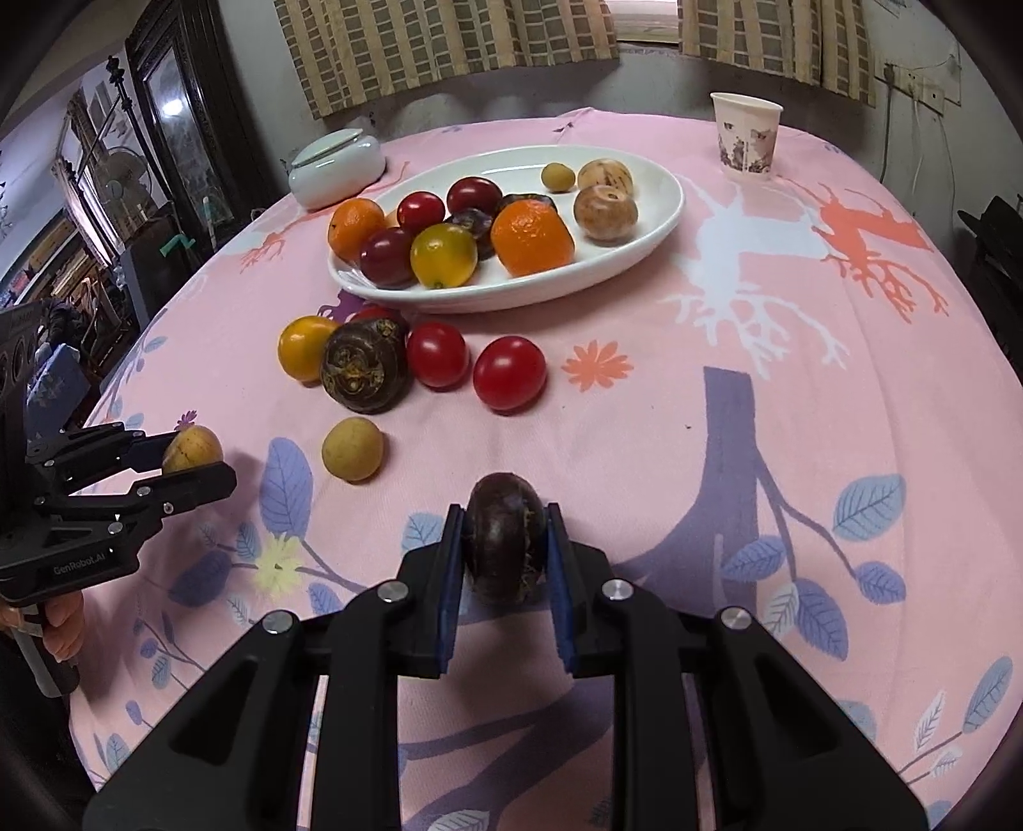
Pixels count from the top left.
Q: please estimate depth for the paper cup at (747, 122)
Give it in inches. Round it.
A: Looks like 9 in.
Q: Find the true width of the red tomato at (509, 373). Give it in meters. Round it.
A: Roughly 0.03 m.
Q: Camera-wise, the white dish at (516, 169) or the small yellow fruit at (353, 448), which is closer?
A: The small yellow fruit, by the look of it.
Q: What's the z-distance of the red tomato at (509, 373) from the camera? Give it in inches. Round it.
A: The red tomato at (509, 373) sits about 6 in away.
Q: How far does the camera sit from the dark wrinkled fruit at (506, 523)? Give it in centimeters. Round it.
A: It's about 11 cm away.
